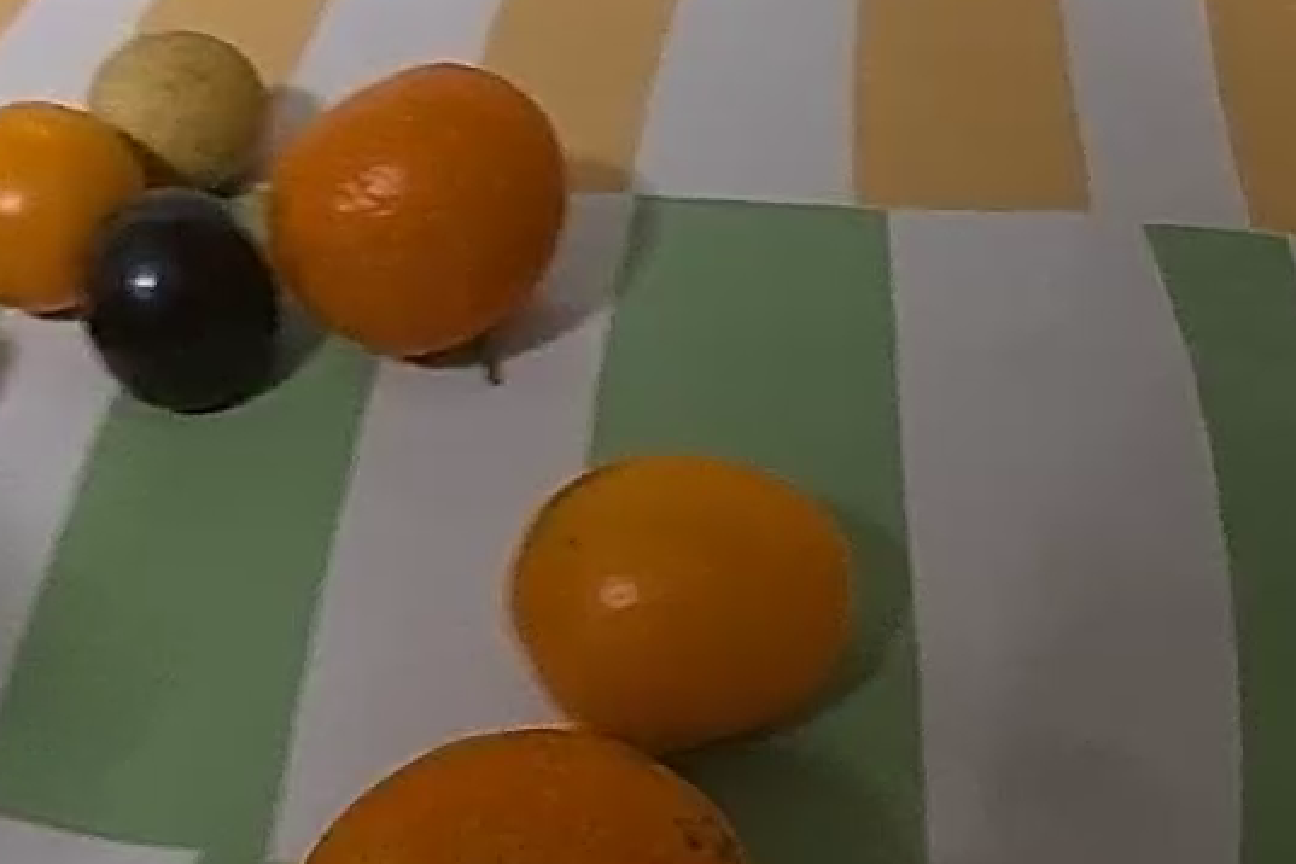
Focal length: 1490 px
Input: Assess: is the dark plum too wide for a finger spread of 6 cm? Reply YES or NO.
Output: NO
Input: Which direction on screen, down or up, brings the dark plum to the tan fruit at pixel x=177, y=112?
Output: up
